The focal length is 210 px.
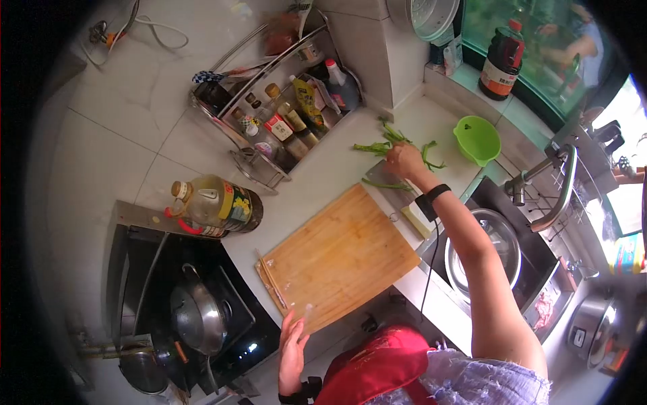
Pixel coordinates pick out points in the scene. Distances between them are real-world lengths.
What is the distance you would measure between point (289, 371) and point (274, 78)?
0.808 m

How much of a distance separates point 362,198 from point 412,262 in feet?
0.796

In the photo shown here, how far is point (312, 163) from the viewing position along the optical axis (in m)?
0.706

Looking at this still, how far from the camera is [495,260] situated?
0.269m

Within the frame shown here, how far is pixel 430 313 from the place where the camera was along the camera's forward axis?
516 millimetres

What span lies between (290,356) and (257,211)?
0.501m

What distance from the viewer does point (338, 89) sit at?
588 millimetres

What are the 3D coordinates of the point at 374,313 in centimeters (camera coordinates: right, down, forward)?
(22.1, 66.8, 123.9)

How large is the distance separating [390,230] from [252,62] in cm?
63.3

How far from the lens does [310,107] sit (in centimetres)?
62.2

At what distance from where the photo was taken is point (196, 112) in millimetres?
432

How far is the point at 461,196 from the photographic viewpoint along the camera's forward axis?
56.3 centimetres

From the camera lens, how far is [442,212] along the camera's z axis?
393 millimetres

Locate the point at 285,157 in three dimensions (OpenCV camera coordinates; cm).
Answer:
(-17.6, -17.1, 63.0)

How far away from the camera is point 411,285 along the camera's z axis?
21.70 inches

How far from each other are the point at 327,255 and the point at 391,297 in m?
0.808

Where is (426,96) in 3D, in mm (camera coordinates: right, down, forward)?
(322, -436, 655)
